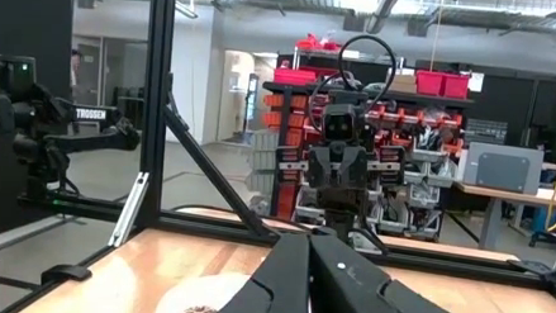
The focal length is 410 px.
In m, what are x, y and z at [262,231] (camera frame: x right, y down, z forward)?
(-0.029, 0.139, 0.756)

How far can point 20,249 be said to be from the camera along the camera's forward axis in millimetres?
2485

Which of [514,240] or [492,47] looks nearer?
[514,240]

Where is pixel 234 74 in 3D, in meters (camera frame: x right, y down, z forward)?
(-0.516, -0.975, 4.917)

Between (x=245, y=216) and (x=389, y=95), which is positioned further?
(x=389, y=95)

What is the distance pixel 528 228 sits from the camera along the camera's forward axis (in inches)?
135.01

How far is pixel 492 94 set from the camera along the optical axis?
3.50 meters

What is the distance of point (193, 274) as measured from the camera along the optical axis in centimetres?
59.6

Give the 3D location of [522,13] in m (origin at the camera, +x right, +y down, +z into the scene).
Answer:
(2.505, -1.464, 4.310)

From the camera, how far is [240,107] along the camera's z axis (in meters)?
4.94

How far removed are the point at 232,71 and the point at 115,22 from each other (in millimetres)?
1474

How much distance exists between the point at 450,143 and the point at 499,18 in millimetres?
3021

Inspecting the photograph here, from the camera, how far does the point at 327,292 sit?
0.256 ft

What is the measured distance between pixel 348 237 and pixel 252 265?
0.617 feet

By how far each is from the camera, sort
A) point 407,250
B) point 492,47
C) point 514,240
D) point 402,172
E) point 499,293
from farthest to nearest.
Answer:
1. point 492,47
2. point 514,240
3. point 407,250
4. point 499,293
5. point 402,172

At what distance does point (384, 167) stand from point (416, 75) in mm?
1714

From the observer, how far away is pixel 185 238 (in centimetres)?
74.1

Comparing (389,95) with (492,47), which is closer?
(389,95)

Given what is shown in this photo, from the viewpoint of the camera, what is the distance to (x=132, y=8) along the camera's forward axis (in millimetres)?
4783

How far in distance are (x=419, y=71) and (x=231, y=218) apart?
1652mm

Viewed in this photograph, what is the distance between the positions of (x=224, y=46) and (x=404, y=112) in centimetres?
325.0

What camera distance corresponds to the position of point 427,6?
4.46 m

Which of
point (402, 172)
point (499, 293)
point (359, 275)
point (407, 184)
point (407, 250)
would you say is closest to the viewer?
point (359, 275)
